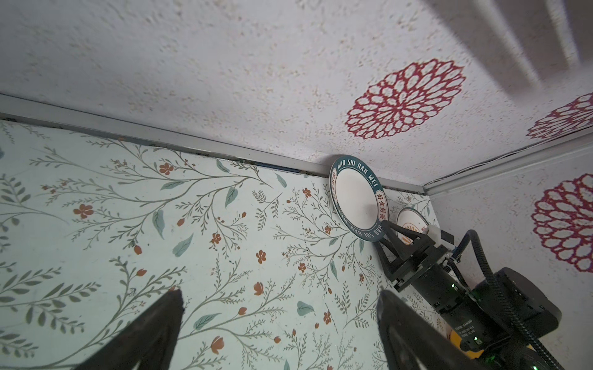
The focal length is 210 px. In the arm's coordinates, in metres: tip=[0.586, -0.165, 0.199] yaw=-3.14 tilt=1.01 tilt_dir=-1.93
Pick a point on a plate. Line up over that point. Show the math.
Plate: pixel (359, 198)
Spot straight below the gripper: (196, 296)
Offset right in the picture ≈ 0.323 m
Offset up in the picture ≈ 0.179 m
Picture right, in the arm's axes = (cos(yaw), sin(yaw)) = (cos(-3.14), sin(-3.14)) = (-1.000, -0.002)
Picture up, in the arm's axes = (-sin(yaw), cos(yaw)) = (0.002, -1.000)
Move = offset right × picture right + offset up × picture up = 0.323 × (-1.000, -0.002) + 0.179 × (0.002, -1.000) = (-0.323, -0.180) m
New position = tip + move = (0.586, -0.165) + (-0.323, -0.180) = (0.263, -0.345) m
Length of the move = √((-0.323)² + (-0.180)²) = 0.370 m
Lined up before moving (within 0.02 m)? 0.370 ≥ 0.02, so no
